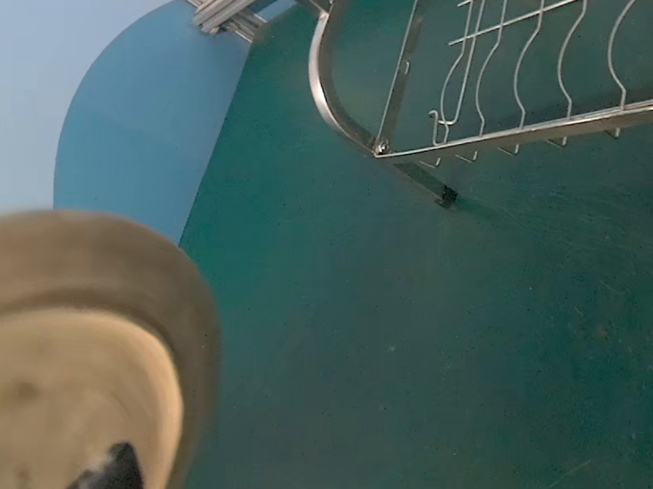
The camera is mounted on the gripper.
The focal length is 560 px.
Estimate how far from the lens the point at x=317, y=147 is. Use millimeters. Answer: 641 mm
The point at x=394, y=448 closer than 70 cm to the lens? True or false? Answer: true
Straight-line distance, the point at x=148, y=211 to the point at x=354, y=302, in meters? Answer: 0.488 m
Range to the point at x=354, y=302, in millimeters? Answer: 500 mm
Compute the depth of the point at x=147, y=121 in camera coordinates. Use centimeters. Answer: 88.0 cm
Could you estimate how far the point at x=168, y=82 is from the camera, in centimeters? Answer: 89.8 cm
